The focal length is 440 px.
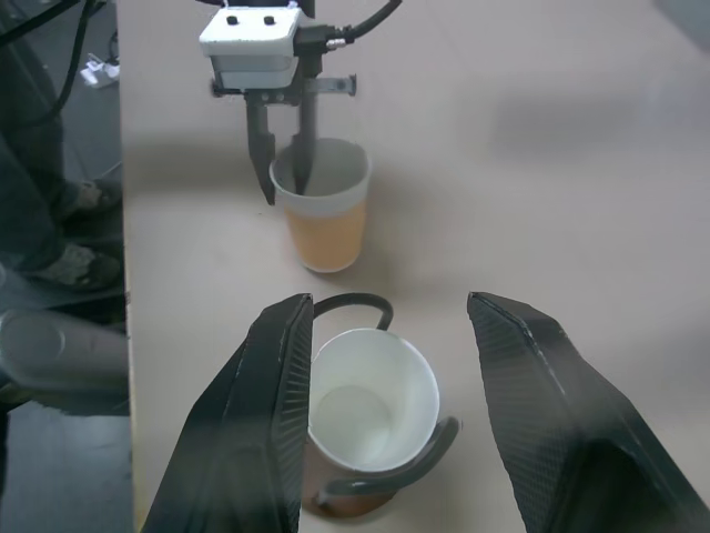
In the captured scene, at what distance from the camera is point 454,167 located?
439 mm

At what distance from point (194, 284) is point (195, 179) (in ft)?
0.347

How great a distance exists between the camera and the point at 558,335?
74 millimetres

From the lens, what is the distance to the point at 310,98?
0.267 m

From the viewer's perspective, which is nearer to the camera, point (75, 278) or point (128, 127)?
point (128, 127)

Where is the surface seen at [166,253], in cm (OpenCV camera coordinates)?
(-14.9, -1.1, 35.6)

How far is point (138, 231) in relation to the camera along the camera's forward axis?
36.1 cm

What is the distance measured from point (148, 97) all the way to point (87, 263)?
0.727 m

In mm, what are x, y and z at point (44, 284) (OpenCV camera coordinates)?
(-716, 41, 1019)

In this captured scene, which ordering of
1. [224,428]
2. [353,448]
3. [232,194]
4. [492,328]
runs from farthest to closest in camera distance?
1. [232,194]
2. [353,448]
3. [492,328]
4. [224,428]

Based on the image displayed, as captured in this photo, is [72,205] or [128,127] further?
[72,205]

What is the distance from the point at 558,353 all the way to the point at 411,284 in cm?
29.5

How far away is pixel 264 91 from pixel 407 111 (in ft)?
0.876

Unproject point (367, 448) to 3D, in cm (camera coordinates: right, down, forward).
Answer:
(1.2, 12.4, 30.0)

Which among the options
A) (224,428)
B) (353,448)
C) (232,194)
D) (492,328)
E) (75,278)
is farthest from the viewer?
(75,278)

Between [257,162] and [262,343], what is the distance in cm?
24.8

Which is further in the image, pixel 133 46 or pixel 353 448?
pixel 133 46

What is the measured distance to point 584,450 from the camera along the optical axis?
0.061m

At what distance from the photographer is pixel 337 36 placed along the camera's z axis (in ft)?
0.737

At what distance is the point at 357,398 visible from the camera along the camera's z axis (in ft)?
1.040

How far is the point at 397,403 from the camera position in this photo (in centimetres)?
30.0

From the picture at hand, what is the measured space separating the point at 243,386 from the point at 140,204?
355 mm

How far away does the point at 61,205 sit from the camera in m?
1.032
